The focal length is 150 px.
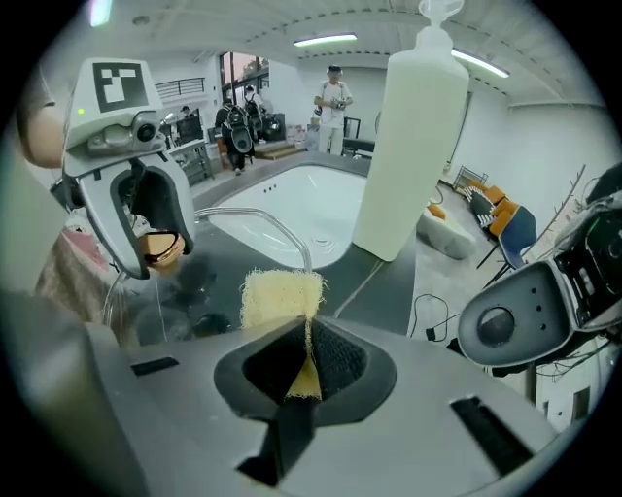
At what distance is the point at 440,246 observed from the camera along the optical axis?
4.010ft

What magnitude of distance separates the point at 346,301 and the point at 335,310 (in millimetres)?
15

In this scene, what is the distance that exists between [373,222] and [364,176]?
0.380 m

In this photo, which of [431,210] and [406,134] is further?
[431,210]

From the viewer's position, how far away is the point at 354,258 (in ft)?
0.613

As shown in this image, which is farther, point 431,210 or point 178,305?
point 431,210

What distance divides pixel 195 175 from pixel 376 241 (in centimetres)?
351.3

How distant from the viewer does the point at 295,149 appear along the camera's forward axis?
3.912m

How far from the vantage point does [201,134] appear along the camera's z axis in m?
2.206

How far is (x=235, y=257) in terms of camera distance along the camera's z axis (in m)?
0.180

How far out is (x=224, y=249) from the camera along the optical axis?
0.188m

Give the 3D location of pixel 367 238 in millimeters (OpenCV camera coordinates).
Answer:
(76, -8, 186)

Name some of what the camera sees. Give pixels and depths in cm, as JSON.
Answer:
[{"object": "sponge", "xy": [281, 297], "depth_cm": 12.1}]

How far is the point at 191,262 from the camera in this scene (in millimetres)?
170

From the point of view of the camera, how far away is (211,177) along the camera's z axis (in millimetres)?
2546

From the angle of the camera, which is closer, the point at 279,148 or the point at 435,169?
the point at 435,169

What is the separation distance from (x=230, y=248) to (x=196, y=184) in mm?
3219

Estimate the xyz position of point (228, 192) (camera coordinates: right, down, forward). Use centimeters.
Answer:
(-20.6, -13.2, 33.3)
